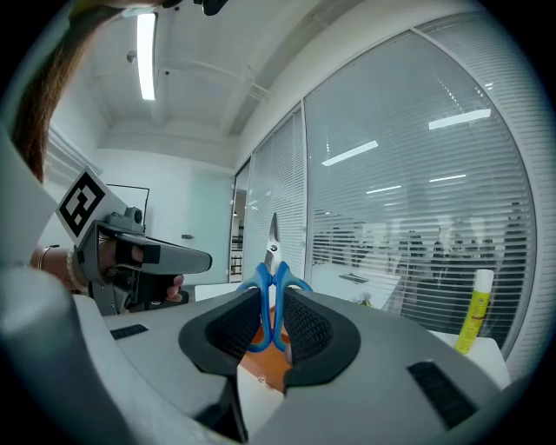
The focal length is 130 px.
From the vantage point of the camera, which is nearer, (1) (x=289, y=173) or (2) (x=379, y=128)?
(2) (x=379, y=128)

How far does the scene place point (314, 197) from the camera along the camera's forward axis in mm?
791

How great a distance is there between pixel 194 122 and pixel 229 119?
2.748ft

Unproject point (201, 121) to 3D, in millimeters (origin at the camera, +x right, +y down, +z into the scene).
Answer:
(-1625, -2133, 2138)

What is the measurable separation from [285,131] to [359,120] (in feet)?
2.59

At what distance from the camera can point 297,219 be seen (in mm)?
891

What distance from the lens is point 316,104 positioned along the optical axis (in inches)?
32.20

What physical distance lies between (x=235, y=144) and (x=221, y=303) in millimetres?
3129

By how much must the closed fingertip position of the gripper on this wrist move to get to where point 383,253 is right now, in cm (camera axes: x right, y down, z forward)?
(43.9, 7.5, 33.8)

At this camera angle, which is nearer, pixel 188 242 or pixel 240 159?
pixel 188 242

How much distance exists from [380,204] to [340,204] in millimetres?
201

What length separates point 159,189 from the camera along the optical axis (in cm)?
174.9

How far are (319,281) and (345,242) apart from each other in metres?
0.27

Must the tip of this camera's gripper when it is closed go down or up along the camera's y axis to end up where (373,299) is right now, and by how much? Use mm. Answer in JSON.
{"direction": "down", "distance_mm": 279}

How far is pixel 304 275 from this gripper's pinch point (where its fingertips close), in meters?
0.74

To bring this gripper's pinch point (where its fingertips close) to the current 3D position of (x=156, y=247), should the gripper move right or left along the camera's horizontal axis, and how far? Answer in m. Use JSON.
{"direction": "left", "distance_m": 0.109}

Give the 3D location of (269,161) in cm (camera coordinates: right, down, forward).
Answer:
(-8.9, -65.7, 134.2)

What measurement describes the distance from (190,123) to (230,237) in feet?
8.33

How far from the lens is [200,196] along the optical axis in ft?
6.92

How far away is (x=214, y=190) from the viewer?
224.7cm

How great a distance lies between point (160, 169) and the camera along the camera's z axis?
5.762 feet

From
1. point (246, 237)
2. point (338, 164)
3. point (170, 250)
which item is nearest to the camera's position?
point (170, 250)

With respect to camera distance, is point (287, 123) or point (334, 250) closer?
point (334, 250)

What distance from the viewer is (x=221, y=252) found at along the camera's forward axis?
224.2 centimetres

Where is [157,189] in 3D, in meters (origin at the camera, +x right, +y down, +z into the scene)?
(-2.041, -0.560, 1.733)

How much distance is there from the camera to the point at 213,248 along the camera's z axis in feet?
7.13

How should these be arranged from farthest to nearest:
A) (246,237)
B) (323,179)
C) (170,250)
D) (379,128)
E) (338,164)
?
(246,237) → (323,179) → (338,164) → (379,128) → (170,250)
